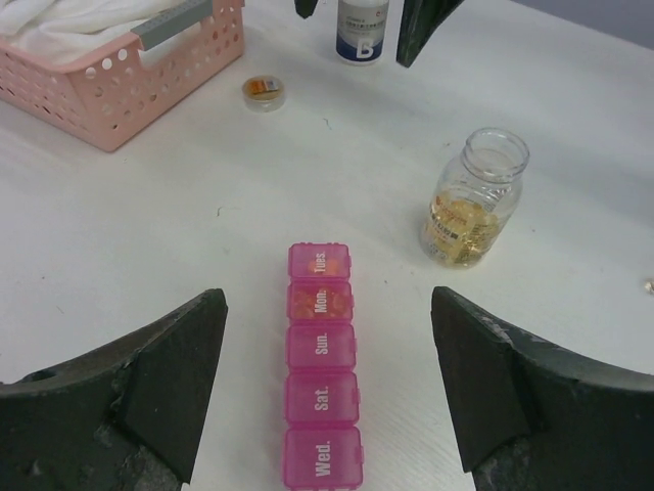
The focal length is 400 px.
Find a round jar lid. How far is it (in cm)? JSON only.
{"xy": [264, 92], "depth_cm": 37.2}
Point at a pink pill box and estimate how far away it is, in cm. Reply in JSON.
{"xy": [323, 459], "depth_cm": 19.3}
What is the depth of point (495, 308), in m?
0.27
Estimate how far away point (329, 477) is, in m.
0.19
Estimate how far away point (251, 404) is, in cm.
22.7
